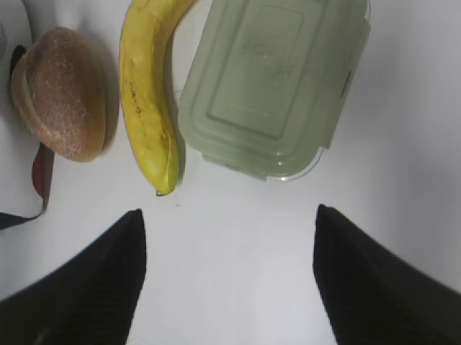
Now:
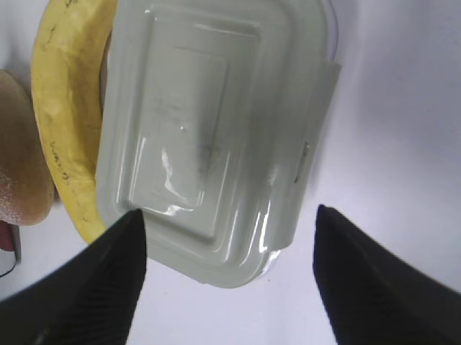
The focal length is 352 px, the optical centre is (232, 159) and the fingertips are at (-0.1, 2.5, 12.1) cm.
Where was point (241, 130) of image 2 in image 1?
[307, 59]
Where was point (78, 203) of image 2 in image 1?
[145, 133]
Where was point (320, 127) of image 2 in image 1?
[356, 65]
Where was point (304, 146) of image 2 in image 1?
[347, 74]
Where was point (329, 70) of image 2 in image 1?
[366, 26]
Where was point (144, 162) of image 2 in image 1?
[229, 83]
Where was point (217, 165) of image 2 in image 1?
[287, 84]
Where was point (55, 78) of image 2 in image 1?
[144, 34]
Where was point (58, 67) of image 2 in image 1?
[148, 26]
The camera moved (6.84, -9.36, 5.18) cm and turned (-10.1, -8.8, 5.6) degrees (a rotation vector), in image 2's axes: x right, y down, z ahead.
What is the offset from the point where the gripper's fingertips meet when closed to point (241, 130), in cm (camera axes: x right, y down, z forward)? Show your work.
Match in image 1: (307, 59)
Lens distortion: small
Corrected for the turn = (307, 59) rotated by (10.1, 8.8, -5.6) degrees = (359, -30)
Disparity in y = -30 − 130 = -160 px
Pixels from centre = -30 − 159 = -189 px
Depth = (focal length × move down − pixels from centre × move ahead) / disparity = (352 × (-9.36) − (-189) × 5.18) / (-160) = (-3294.72 − (-979.02)) / (-160) = -2315.7 / (-160) = 14.5 cm
Right of the camera = (x − centre x) × depth / focal length = (241 − 232) × 14.5 / 352 = 0.4 cm
Down from the camera = (y − centre y) × depth / focal length = (130 − 159) × 14.5 / 352 = -1.2 cm
Offset = (right, down, depth) − fingertips = (0.4, -1.2, 14.5) − (-0.1, 2.5, 12.1) = (0.5, -3.7, 2.4) cm
Between the fingers? no
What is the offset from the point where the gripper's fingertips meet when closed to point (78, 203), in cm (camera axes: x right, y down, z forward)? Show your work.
Match in image 1: (145, 133)
Lens distortion: small
Corrected for the turn = (145, 133) rotated by (10.1, 8.8, -5.6) degrees = (194, 77)
Disparity in y = 77 − 203 = -126 px
Pixels from centre = 77 − 159 = -82 px
Depth = (focal length × move down − pixels from centre × move ahead) / disparity = (352 × (-9.36) − (-82) × 5.18) / (-126) = (-3294.72 − (-424.76)) / (-126) = -2869.96 / (-126) = 22.8 cm
Right of the camera = (x − centre x) × depth / focal length = (78 − 232) × 22.8 / 352 = -10.0 cm
Down from the camera = (y − centre y) × depth / focal length = (203 − 159) × 22.8 / 352 = 2.9 cm
Offset = (right, down, depth) − fingertips = (-10.0, 2.9, 22.8) − (-0.1, 2.5, 12.1) = (-9.9, 0.4, 10.7) cm
Between the fingers? no
